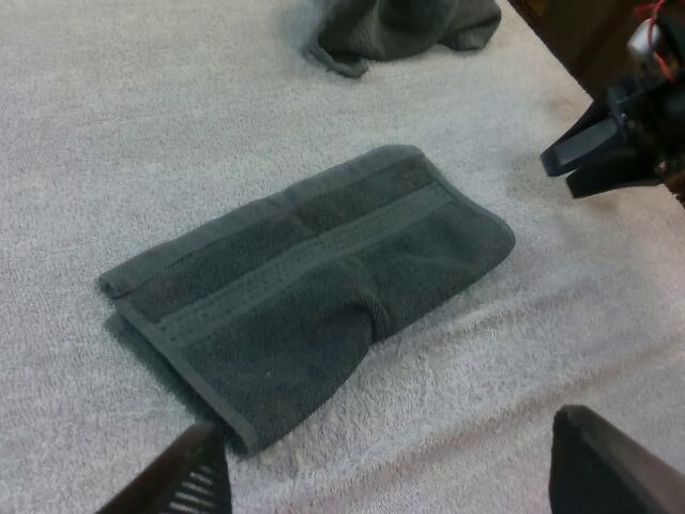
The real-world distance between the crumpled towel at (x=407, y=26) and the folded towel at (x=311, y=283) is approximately 251 millimeters.
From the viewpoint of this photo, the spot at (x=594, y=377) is 402 millimeters away.
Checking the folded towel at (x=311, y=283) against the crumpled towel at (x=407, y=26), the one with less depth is the folded towel.
